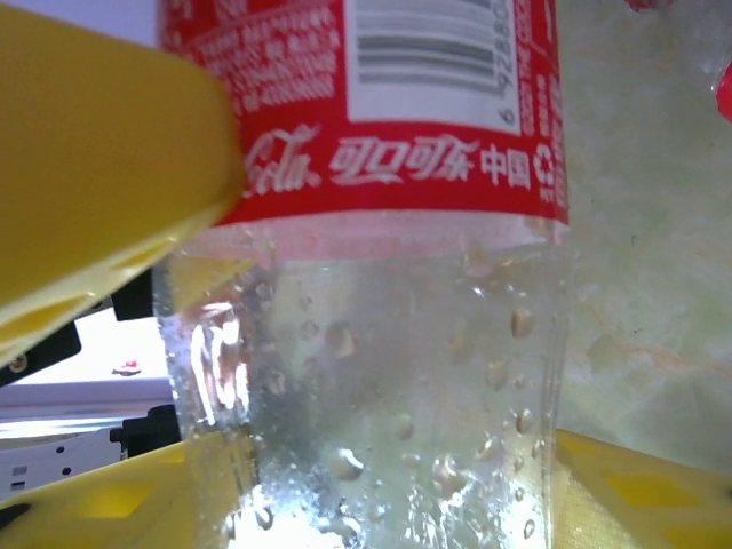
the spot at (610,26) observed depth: 0.23 m.
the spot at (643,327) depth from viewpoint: 0.20 m.
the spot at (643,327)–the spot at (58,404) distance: 0.74 m.
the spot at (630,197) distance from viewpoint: 0.21 m.
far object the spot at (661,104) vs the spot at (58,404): The spot at (58,404).
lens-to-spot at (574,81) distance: 0.24 m.
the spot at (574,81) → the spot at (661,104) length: 0.05 m.
